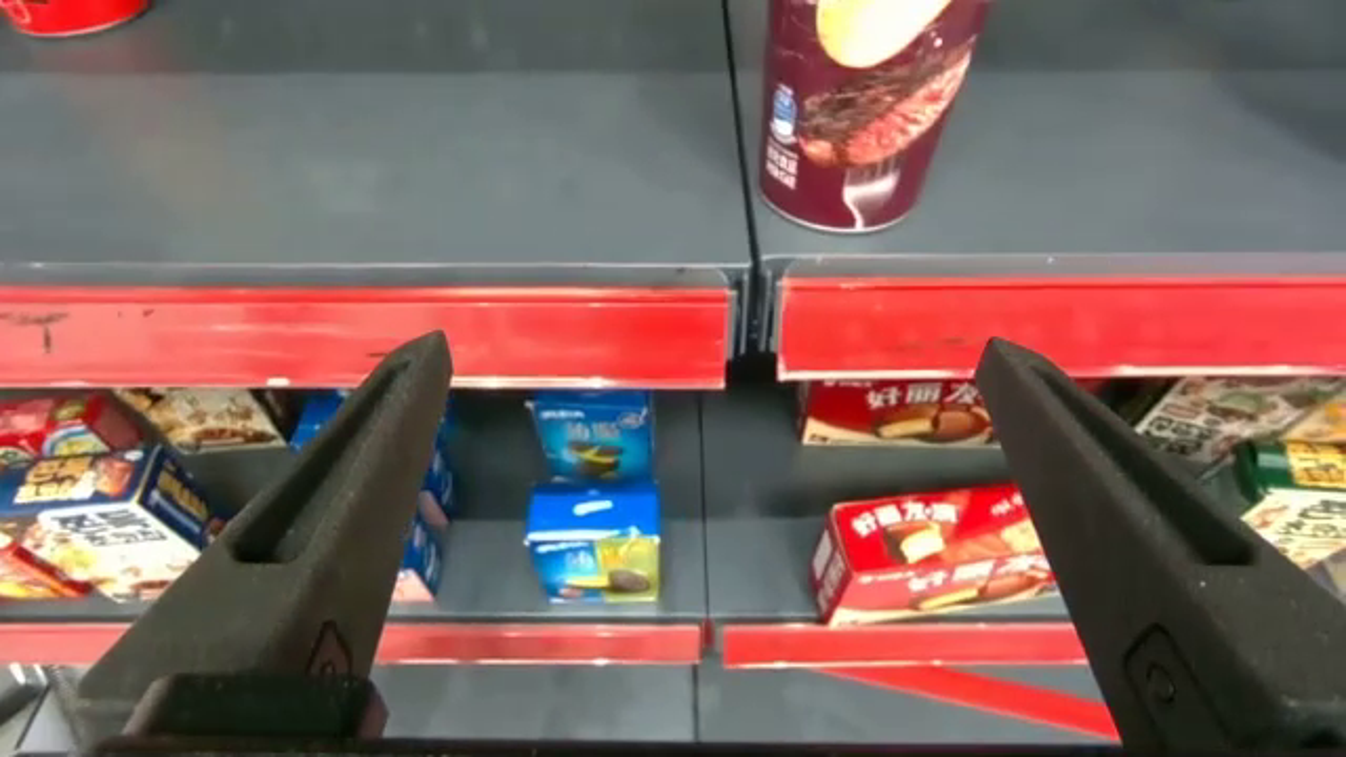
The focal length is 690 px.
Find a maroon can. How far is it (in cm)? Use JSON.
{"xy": [867, 55], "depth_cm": 21.5}
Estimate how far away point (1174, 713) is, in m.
0.07
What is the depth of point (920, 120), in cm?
23.4
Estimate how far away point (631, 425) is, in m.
0.55
